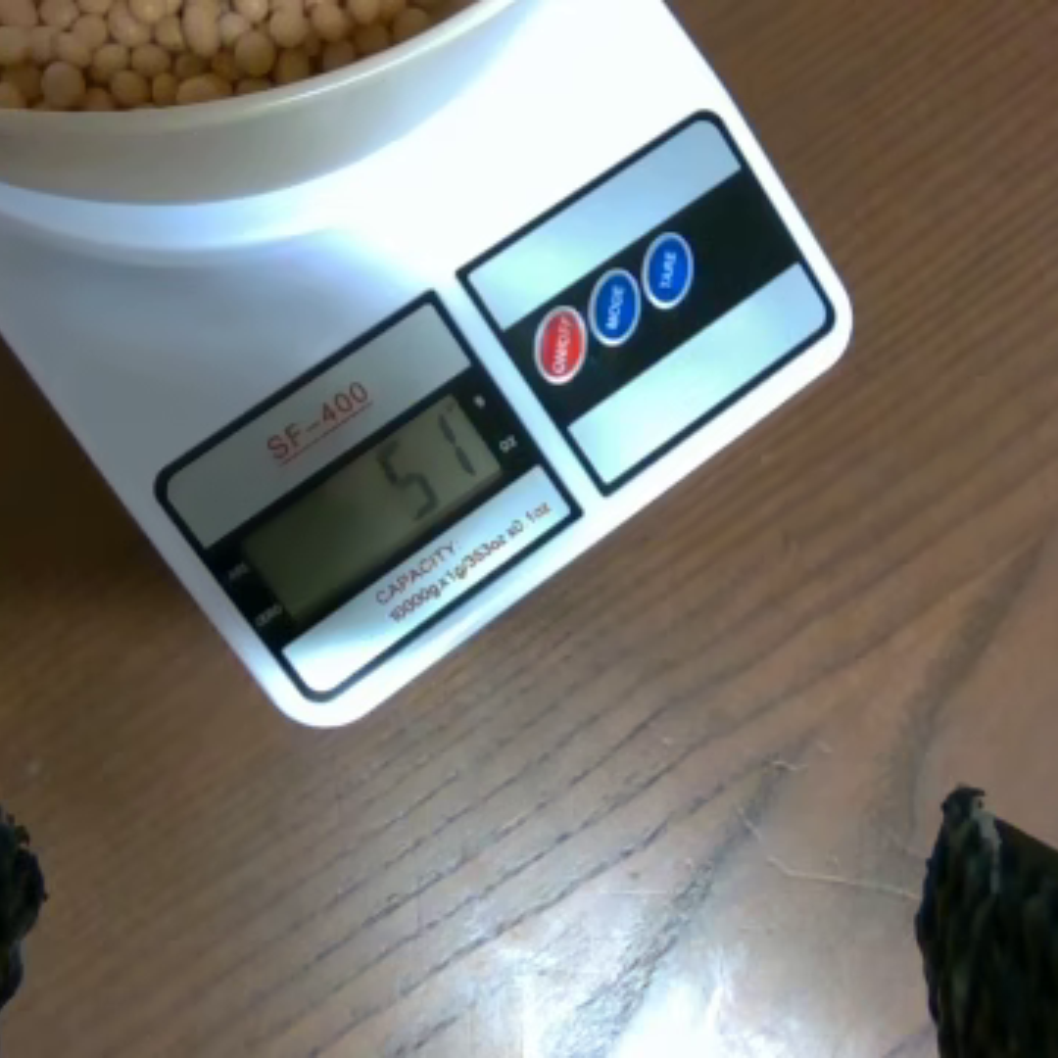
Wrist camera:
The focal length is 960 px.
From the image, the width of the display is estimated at 2 cm.
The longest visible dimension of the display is 5 cm.
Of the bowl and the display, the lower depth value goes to the bowl.
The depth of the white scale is 19 cm.
